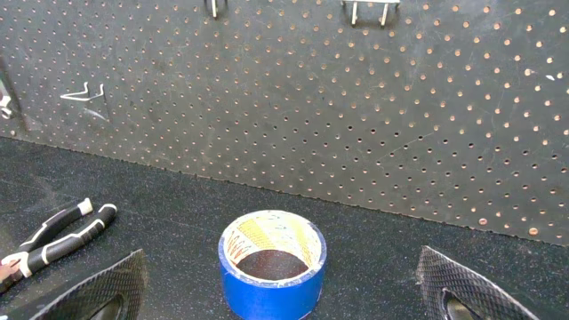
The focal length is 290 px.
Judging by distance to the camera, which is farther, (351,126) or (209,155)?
(209,155)

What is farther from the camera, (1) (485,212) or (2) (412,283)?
(1) (485,212)

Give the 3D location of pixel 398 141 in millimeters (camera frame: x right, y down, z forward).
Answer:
(131, -24, 328)

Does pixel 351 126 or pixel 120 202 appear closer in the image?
pixel 351 126

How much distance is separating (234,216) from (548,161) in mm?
341

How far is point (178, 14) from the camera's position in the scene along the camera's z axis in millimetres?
340

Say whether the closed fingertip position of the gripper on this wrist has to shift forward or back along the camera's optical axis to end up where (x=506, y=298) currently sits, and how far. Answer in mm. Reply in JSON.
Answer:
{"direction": "back", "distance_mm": 35}

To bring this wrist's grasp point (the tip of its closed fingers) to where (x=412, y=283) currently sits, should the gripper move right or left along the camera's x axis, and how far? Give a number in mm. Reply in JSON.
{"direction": "right", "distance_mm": 125}

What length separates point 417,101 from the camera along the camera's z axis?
0.999ft

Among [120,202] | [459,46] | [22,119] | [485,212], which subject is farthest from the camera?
[22,119]

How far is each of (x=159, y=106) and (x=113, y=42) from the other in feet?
0.321

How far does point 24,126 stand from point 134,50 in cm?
28.1

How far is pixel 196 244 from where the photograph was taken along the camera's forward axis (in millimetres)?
314

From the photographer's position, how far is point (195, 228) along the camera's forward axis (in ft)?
1.095

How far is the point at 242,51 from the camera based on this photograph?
1.104 feet

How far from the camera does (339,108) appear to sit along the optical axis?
0.332 metres

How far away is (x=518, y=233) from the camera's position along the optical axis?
0.332 meters

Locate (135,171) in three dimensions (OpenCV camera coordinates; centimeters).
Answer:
(-21.9, 1.2, 43.2)

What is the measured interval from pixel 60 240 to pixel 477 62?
447 mm

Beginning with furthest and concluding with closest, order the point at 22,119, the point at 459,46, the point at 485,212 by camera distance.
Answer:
the point at 22,119 → the point at 485,212 → the point at 459,46

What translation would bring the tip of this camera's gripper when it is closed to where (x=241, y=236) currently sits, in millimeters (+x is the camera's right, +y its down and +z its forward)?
(-41, 42, 185)

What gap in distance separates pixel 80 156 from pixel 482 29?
0.556 m

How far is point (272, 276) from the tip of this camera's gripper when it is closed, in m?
0.202

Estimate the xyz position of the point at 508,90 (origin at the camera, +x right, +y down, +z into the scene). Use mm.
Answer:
(216, -70, 276)

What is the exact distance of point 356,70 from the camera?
309 mm

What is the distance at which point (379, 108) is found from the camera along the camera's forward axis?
12.57 inches

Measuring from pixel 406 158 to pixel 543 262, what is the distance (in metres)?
0.175
